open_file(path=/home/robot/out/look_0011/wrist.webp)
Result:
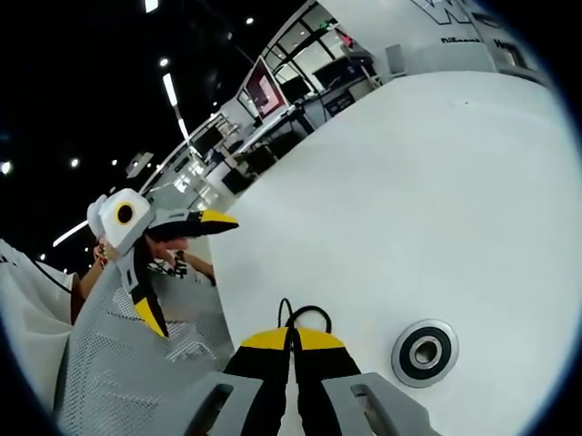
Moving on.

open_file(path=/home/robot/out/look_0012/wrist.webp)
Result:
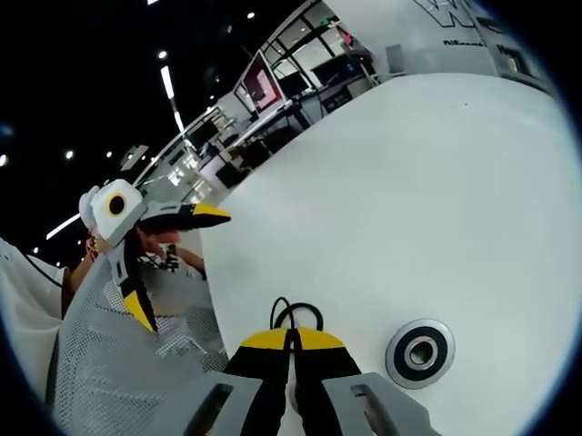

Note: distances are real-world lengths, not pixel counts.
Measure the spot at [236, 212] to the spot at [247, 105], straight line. 540.0 centimeters
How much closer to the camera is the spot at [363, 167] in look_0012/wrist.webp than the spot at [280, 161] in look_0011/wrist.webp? 31.3 centimeters
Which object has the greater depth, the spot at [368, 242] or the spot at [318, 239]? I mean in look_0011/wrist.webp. the spot at [318, 239]
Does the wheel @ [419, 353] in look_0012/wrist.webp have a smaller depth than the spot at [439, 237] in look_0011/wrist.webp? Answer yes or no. yes
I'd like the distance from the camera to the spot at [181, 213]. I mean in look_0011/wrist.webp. 22.9 centimeters
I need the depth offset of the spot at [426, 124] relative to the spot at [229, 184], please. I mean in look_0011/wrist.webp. -326.1 centimeters
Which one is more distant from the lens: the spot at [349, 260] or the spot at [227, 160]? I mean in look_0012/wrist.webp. the spot at [227, 160]
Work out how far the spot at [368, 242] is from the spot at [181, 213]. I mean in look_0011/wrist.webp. 23.2 centimeters
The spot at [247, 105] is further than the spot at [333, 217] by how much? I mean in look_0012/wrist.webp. 413.2 centimeters
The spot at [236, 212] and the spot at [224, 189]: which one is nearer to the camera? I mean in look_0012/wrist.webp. the spot at [236, 212]
